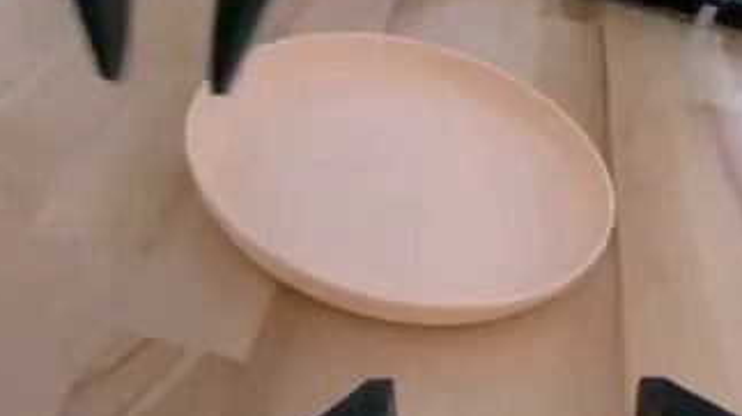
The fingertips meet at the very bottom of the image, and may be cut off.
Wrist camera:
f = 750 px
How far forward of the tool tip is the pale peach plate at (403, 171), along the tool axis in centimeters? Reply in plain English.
That'd be 24.2 cm.

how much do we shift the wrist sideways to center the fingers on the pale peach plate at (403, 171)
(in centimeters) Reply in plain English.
3.5 cm to the left, roughly.

